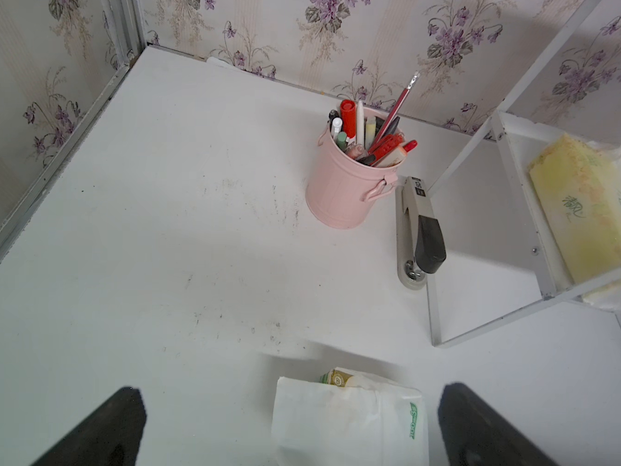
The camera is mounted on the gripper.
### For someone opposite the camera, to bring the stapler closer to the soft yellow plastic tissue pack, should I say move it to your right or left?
Left.

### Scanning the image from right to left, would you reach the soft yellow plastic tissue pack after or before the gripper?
Before.

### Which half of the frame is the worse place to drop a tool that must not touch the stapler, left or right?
Right.

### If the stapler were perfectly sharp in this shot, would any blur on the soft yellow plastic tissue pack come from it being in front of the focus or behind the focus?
In front of the focus.

